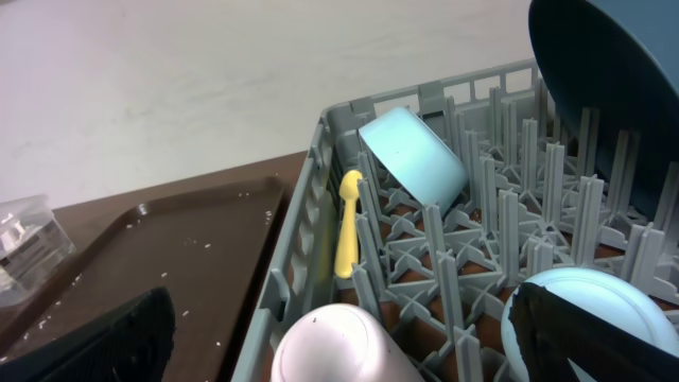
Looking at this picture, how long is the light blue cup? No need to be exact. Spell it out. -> ten centimetres
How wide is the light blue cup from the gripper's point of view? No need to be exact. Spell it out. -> five centimetres
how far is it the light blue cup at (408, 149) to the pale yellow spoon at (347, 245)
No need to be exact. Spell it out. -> eleven centimetres
